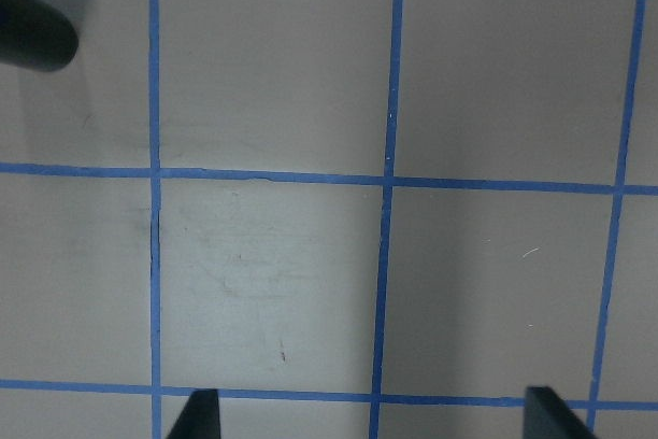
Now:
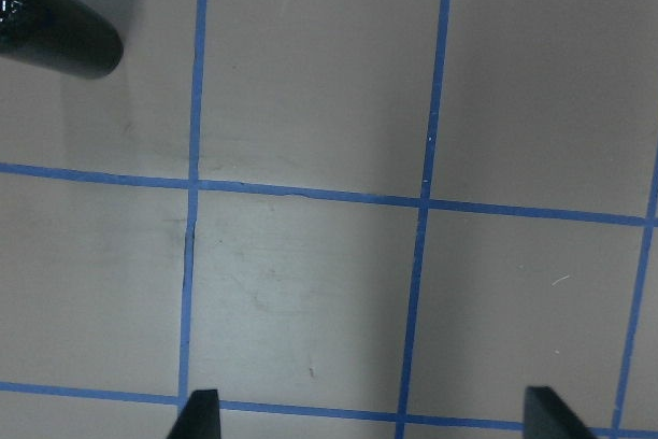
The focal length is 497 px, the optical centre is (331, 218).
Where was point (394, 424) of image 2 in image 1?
[368, 404]
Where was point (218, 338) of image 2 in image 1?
[189, 326]
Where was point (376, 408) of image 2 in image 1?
[351, 389]
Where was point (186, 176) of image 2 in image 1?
[148, 165]
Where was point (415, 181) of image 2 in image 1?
[378, 159]
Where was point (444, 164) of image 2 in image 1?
[406, 140]
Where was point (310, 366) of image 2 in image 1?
[282, 350]
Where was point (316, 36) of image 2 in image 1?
[270, 17]
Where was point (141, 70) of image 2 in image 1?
[97, 60]
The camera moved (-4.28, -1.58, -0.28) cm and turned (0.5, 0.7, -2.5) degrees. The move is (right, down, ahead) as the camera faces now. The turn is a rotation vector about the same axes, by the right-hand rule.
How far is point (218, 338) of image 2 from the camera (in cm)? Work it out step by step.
Same point in image 1: (189, 326)
Lens distortion: small
Without the rotation = (189, 326) rotated by (-0.5, -0.7, 2.5) degrees = (177, 324)
Disparity in x = 177 - 218 = -41 px
Pixels from centre = 177 - 331 = -154 px
Depth = (focal length · move right - pixels from centre · move ahead) / disparity = (497 · (-4.28) - (-154) · (-0.28)) / (-41) = (-2127.16 - 43.12) / (-41) = -2170.28 / (-41) = 52.9 cm
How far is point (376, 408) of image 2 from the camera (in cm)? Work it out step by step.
Same point in image 1: (351, 389)
Lens distortion: small
Without the rotation = (351, 389) rotated by (-0.5, -0.7, 2.5) degrees = (337, 394)
Disparity in x = 337 - 376 = -39 px
Pixels from centre = 337 - 331 = 6 px
Depth = (focal length · move right - pixels from centre · move ahead) / disparity = (497 · (-4.28) - 6 · (-0.28)) / (-39) = (-2127.16 - (-1.68)) / (-39) = -2125.48 / (-39) = 54.5 cm
